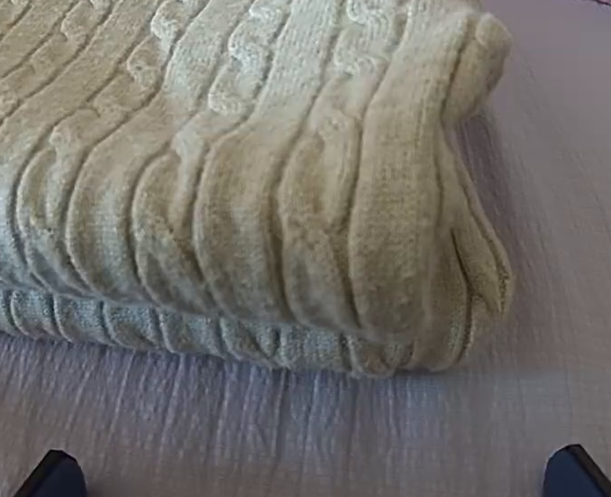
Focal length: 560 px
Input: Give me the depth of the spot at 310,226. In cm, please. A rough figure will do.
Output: ~9 centimeters
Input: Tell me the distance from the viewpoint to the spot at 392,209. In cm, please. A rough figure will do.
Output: ~9 centimeters
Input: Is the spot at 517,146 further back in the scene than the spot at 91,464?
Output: Yes
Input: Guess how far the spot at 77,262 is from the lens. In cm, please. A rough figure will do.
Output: ~10 centimeters
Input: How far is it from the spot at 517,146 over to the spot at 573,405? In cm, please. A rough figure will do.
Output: ~10 centimeters
